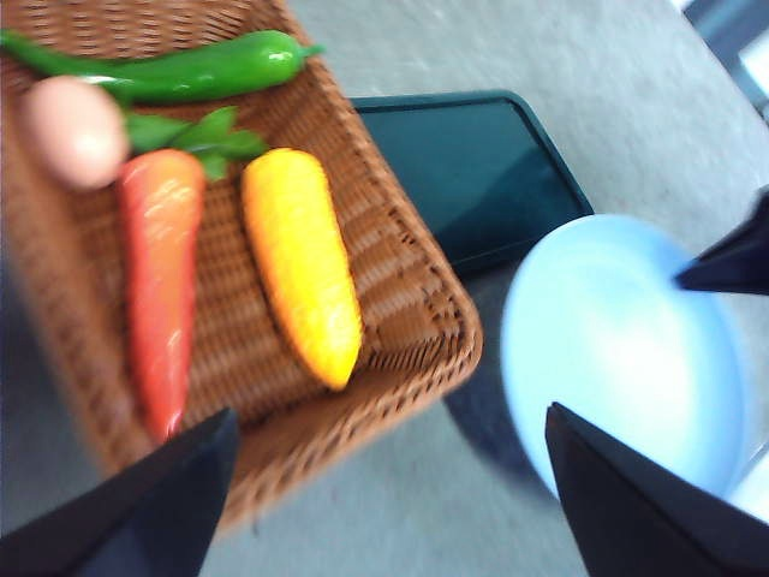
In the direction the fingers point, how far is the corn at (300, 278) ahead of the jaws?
163 mm.
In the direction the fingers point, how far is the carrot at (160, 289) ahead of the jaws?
139 mm.
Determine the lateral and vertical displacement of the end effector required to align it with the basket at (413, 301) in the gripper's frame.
Right by 11 mm / down by 49 mm.
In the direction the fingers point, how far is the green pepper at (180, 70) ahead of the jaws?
243 mm.
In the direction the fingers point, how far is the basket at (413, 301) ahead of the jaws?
194 mm.
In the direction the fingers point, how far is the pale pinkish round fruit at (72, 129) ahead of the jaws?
173 mm.
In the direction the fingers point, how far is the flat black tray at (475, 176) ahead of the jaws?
368 mm.
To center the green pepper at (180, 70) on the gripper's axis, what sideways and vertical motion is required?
Left by 126 mm / up by 79 mm.
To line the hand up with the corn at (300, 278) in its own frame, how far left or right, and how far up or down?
Left by 49 mm / down by 23 mm.
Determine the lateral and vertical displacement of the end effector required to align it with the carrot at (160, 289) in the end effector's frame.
Left by 112 mm / down by 20 mm.
